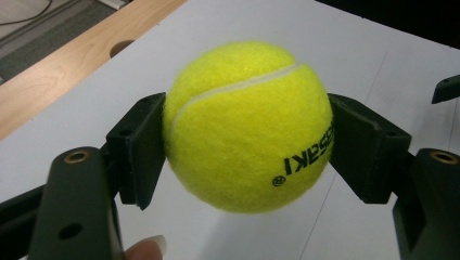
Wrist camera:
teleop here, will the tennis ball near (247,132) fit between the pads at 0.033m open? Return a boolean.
False
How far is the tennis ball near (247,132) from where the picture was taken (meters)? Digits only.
0.078
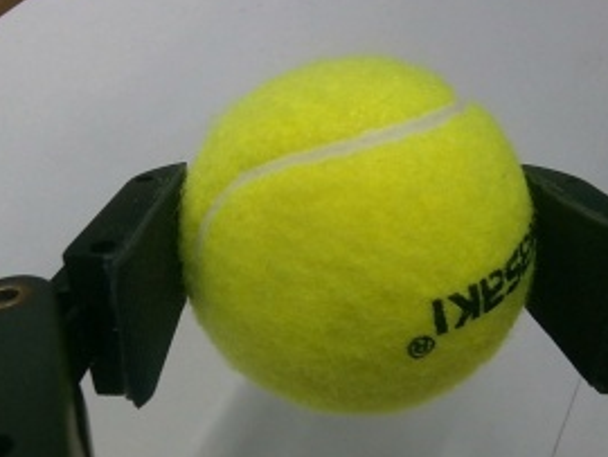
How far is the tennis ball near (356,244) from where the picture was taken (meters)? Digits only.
0.078
